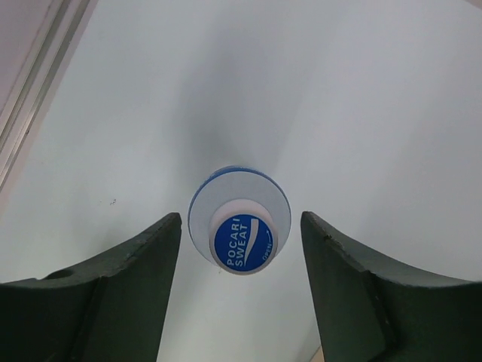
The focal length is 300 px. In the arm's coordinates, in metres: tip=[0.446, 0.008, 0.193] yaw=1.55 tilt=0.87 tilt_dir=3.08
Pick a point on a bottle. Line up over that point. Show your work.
Bottle: at (239, 211)
Spot straight below the gripper: (239, 218)
Offset right in the picture ≈ 0.000 m
Offset up in the picture ≈ 0.006 m
Picture right, in the arm's axes = (cos(yaw), sin(yaw)) = (cos(1.55), sin(1.55)) = (0.021, 1.000)
Picture up, in the arm's axes = (-sin(yaw), cos(yaw)) = (-1.000, 0.021)
Move = offset right × picture right + offset up × picture up = 0.000 × (0.021, 1.000) + 0.006 × (-1.000, 0.021) = (-0.006, 0.000) m
Target = tip + move = (0.446, 0.008) + (-0.006, 0.000) = (0.440, 0.008) m
Distance to move = √((-0.006)² + 0.000²) = 0.006 m
Lined up before moving (within 0.02 m)? 0.006 < 0.02, so yes
